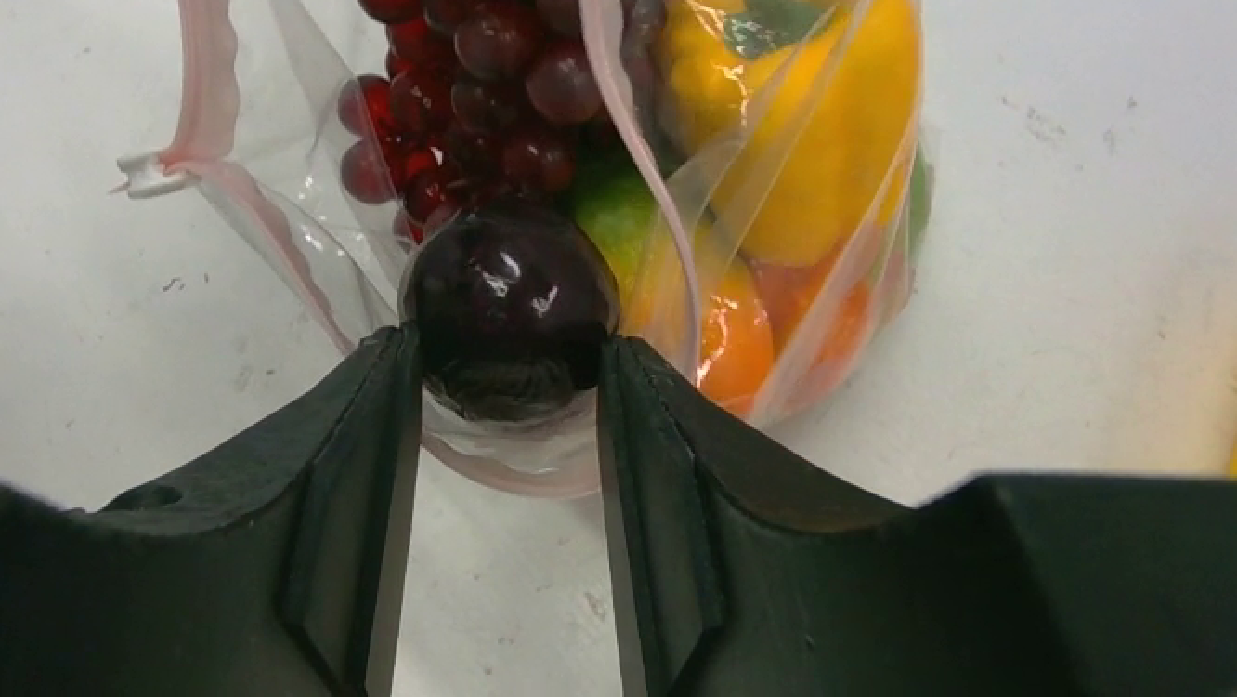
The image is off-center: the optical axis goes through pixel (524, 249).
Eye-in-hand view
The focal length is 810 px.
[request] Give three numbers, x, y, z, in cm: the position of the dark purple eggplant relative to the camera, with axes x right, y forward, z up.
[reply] [-0.3, 13.4, -0.8]
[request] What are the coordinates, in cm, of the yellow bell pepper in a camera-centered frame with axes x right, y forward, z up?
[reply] [7.0, 19.8, 4.1]
